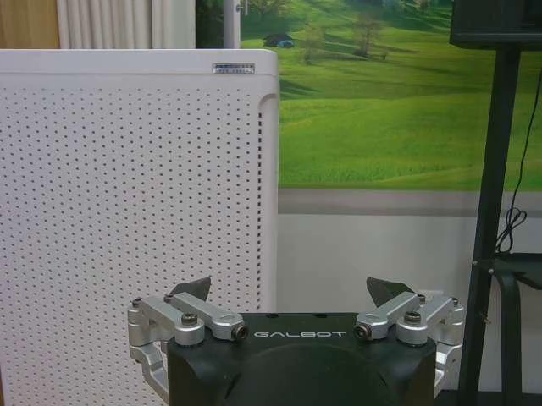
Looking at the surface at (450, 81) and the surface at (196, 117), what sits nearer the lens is the surface at (196, 117).
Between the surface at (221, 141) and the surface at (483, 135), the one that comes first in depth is the surface at (221, 141).
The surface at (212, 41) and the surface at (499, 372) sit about 146.8 cm from each other.
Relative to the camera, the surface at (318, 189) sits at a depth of 108.6 cm.
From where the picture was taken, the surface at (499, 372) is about 115.7 cm away.
